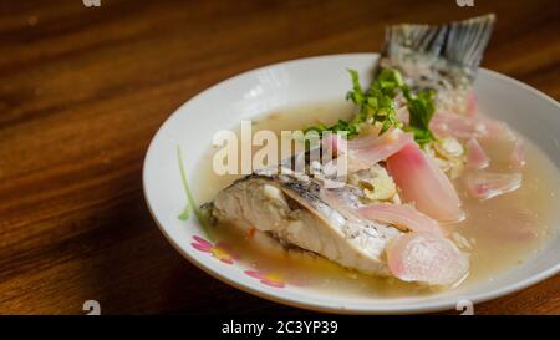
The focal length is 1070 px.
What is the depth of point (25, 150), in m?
0.612
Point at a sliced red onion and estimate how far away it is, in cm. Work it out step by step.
Location: (401, 217)
Endpoints: (359, 208), (441, 228)
Size in the image = √((441 - 359)² + (228 - 208)²) = 84 px
Real size ≈ 3.8 cm
Depth = focal length · real size / size in the image = 1070 · 3.8 / 84 = 48.4 cm
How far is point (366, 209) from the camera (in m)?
0.481
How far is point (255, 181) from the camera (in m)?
0.482
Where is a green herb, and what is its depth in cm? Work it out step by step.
Location: (385, 107)
Endpoints: (305, 130), (433, 106)
Size in the image = √((433 - 305)² + (130 - 106)²) = 130 px
Real size ≈ 6.8 cm
Depth = focal length · real size / size in the image = 1070 · 6.8 / 130 = 56.0 cm
